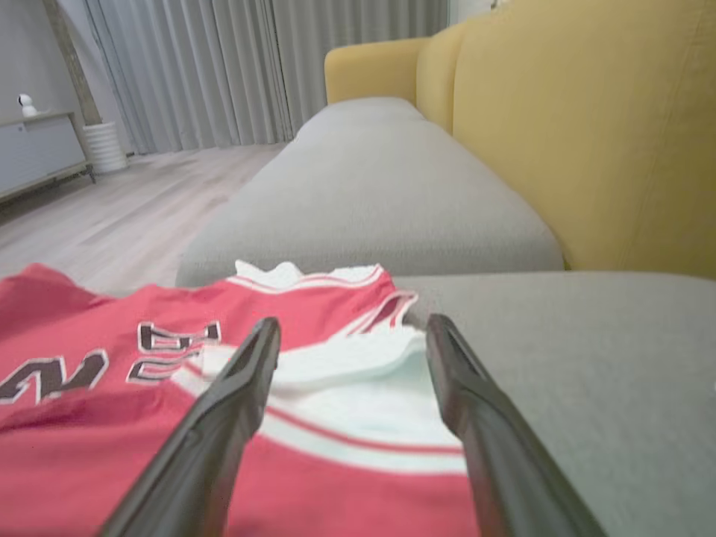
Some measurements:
How far is the surface at (x=407, y=198) from me, looking through this camera, in centimeters? Leave out the unit.
Answer:
57.8
Where along the depth axis is the surface at (x=494, y=79), counting from the camera, in centimeters? Leave out the unit.
Answer:
89.1
How far from the camera would you say the surface at (x=517, y=351) is, in centimeters? Leave out the unit.
Answer:
23.0
Quick one: depth of the surface at (x=142, y=397), in centimeters? Leave out the unit.
Answer:
19.4
Which is the far one, the surface at (x=691, y=409) or the surface at (x=24, y=24)?
Answer:
surface at (x=24, y=24)
Guess how far the surface at (x=309, y=456) is from the lens. Use centimeters. Leave out the unit.
Answer:
16.0
The surface at (x=691, y=409) from the surface at (x=407, y=198), distance, in centimeters? Leave out the unit.
Answer:
44.3
